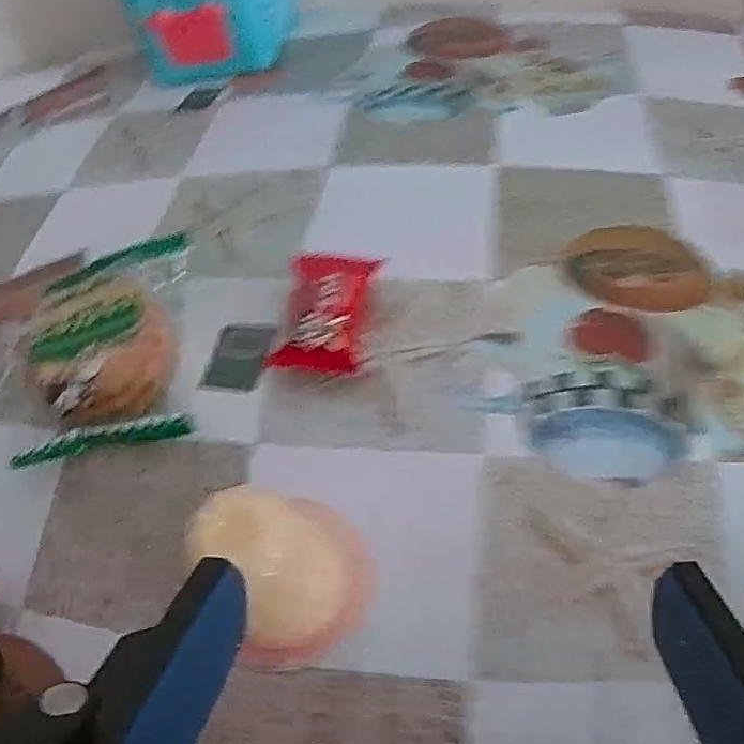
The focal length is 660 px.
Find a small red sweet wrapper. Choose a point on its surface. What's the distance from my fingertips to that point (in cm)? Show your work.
Where the fingertips would meet: at (448, 570), depth ≈ 12.9 cm
Small red sweet wrapper: at (327, 317), depth ≈ 18.9 cm
Ahead = object depth − fingertip depth = 18.9 − 12.9 = 6.0 cm
Right of the fingertips ≈ -3.5 cm
Down from the fingertips ≈ -5.7 cm
Total distance = √(ahead² + right² + down²) = √(6.0² + (-3.5)² + (-5.7)²) = 9.0 cm
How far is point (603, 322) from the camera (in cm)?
20.3
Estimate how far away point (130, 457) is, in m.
0.19
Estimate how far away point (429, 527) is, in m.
0.17
